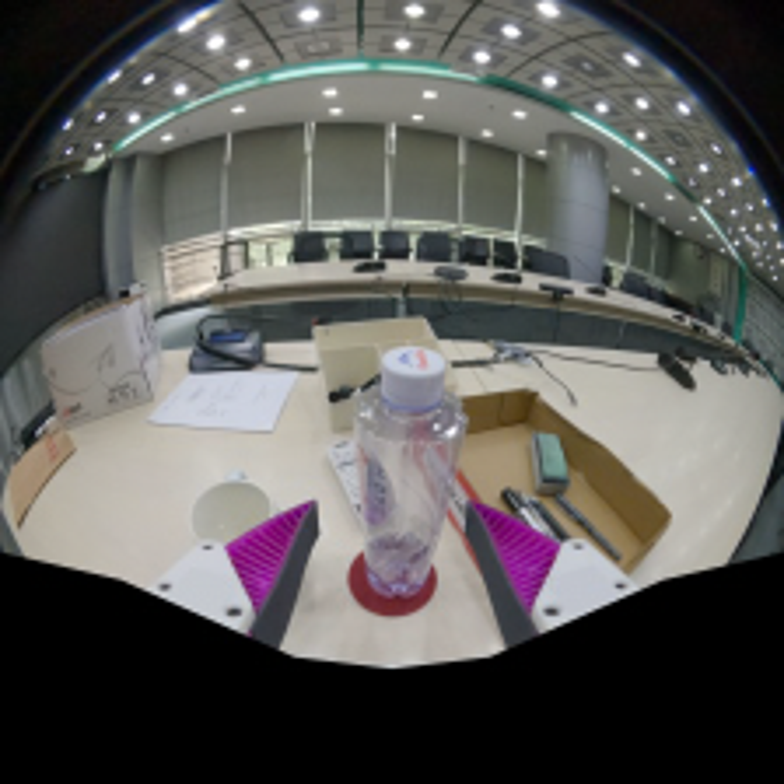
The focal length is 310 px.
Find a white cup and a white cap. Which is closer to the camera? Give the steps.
White cup: at (236, 505), depth ≈ 24.9 cm
White cap: at (411, 376), depth ≈ 13.9 cm
Depths: 13.9 < 24.9
Closer to the camera: white cap
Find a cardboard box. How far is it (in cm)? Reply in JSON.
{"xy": [495, 446], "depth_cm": 45.2}
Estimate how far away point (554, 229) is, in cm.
345.3
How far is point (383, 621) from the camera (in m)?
0.226
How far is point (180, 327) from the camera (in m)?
3.306
